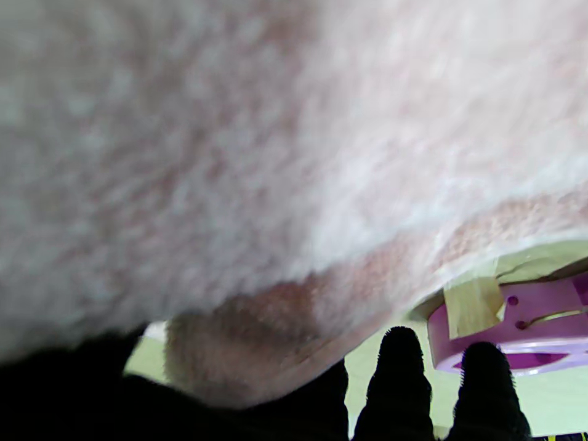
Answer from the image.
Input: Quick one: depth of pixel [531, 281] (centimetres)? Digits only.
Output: 15.5
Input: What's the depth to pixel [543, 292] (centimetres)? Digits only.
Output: 15.2
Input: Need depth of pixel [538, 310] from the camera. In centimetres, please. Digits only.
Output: 14.9
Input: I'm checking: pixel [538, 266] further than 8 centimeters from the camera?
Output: yes
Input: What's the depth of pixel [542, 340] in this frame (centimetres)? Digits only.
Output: 14.4
